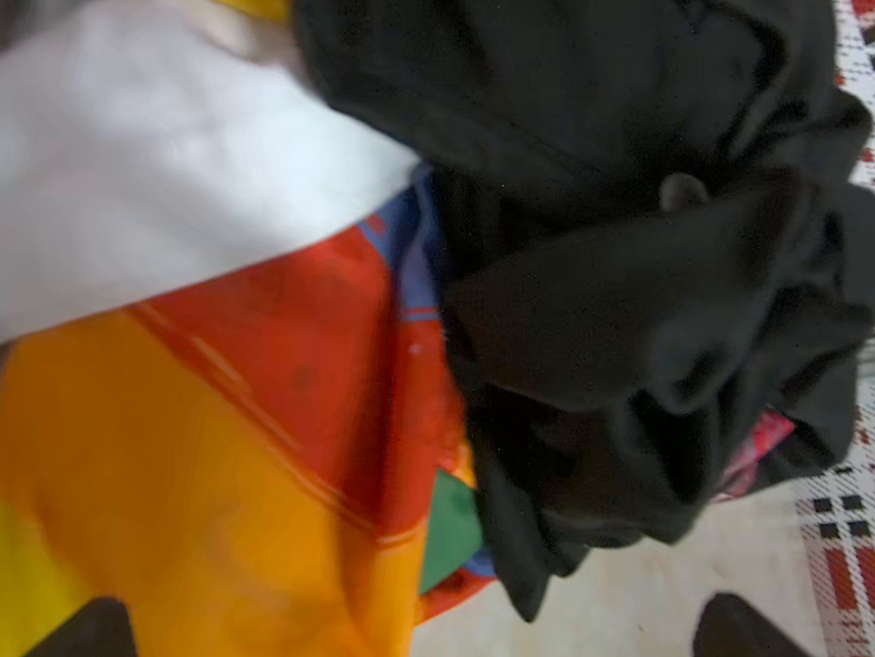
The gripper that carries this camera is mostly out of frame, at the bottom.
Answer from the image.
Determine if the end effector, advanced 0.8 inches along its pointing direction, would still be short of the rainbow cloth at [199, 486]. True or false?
True.
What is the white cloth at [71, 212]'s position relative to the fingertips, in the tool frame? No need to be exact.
Left by 3 inches, up by 2 inches, forward by 3 inches.
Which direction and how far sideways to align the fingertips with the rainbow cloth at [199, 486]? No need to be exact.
Left by 2 inches.
